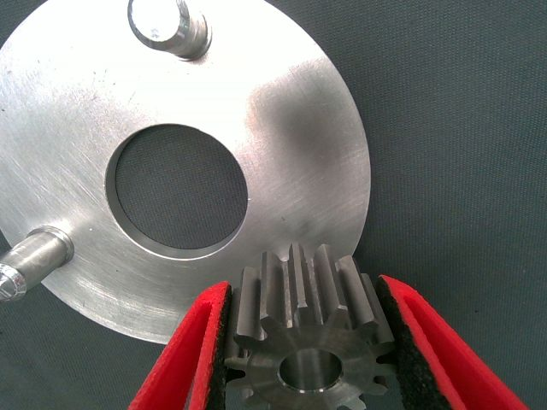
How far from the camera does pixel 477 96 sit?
0.112 meters

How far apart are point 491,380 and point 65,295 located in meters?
0.146

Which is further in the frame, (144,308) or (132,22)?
(144,308)

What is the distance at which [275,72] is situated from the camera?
0.104 m

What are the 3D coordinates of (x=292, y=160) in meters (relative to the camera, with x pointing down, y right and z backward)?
(-0.018, 0.006, -0.115)

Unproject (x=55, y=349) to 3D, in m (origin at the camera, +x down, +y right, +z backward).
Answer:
(0.065, -0.102, -0.152)

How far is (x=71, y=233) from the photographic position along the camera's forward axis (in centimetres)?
12.4

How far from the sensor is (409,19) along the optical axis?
103mm

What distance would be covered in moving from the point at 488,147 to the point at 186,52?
10.9cm

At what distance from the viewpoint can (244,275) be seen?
0.089 m

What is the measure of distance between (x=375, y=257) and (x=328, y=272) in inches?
2.29

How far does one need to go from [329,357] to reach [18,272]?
3.89 inches

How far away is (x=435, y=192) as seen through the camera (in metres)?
0.124

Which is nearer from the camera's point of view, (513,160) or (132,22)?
(132,22)

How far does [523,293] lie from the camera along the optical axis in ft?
0.473

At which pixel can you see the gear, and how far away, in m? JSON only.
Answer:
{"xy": [298, 342], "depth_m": 0.074}

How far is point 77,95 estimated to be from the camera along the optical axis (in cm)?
10.6

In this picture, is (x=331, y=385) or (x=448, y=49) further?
(x=448, y=49)

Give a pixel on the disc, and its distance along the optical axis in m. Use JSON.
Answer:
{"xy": [282, 127], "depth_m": 0.111}
